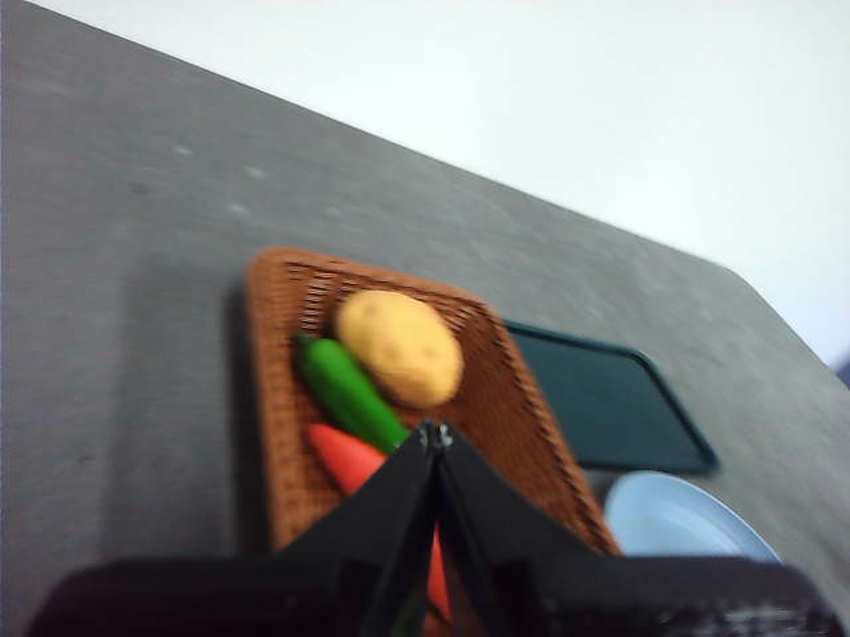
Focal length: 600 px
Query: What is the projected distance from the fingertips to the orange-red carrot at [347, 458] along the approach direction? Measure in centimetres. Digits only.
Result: 18.1
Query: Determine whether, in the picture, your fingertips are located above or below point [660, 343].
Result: below
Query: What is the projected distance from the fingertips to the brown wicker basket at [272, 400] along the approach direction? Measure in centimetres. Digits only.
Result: 15.7
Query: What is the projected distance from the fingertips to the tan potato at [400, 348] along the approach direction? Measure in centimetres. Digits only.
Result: 24.8
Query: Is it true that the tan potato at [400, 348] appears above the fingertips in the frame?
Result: yes
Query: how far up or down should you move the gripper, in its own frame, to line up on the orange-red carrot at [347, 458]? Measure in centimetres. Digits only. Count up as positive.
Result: -11.8
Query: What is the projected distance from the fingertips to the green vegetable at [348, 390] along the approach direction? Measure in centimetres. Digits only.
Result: 22.1
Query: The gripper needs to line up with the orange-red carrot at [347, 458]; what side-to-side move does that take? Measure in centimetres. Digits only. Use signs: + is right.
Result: -5.0
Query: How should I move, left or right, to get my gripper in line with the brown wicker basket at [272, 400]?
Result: left
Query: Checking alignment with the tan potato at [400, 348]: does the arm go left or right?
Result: left
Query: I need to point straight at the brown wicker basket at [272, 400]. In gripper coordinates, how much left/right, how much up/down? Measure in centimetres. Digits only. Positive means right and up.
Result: [-8.0, -6.9]
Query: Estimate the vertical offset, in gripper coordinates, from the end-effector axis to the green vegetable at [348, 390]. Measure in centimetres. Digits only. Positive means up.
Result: -9.7
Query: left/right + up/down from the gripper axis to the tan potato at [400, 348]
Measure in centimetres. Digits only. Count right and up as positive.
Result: [-2.3, -8.1]
